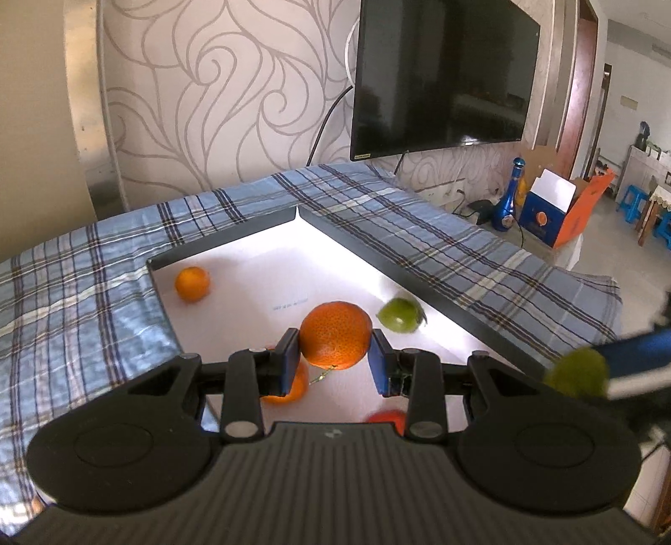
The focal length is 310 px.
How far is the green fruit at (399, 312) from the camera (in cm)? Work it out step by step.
True span ≈ 3.2 cm
Edge pixels: (389, 300), (415, 331)
Span in pixels = √((415 - 389)² + (331 - 300)²) = 40 px
Distance from the camera = focal length × true span / span in pixels = 310 × 3.2 / 40 = 24.8 cm
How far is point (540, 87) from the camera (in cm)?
118.1
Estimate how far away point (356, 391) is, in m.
0.206
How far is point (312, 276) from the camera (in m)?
0.306
